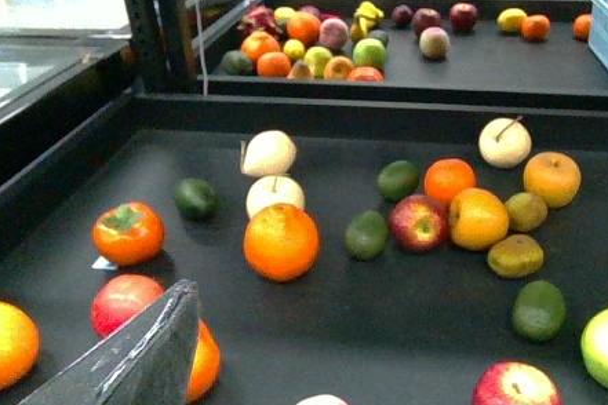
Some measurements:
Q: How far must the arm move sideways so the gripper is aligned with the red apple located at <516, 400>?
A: That's 12.0cm right.
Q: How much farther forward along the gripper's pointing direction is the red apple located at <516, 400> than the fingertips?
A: About 25.4cm.
